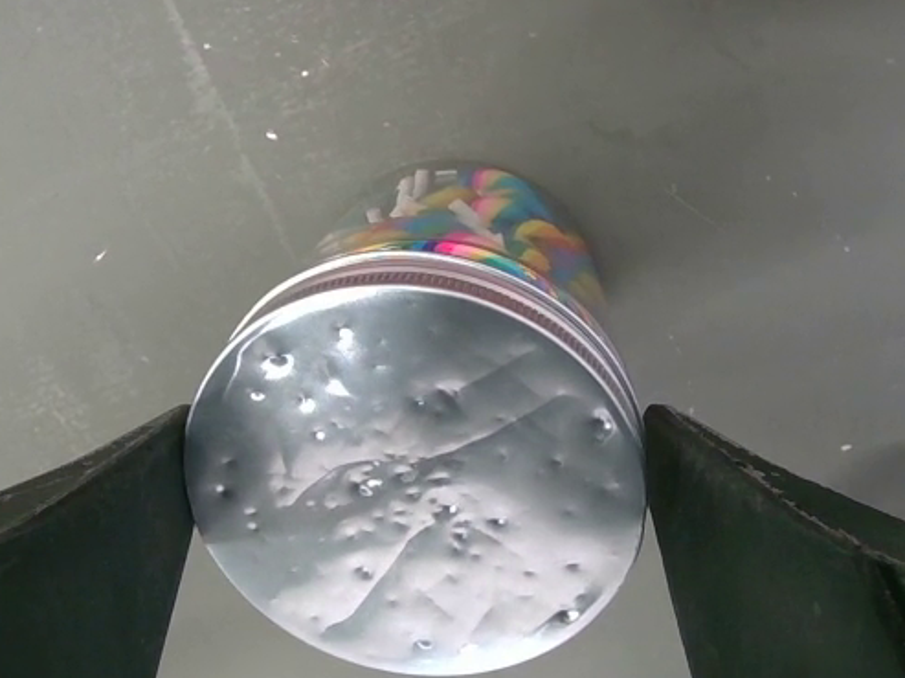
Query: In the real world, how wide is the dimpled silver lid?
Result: 8.1 cm.
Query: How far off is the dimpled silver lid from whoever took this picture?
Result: 12.6 cm.
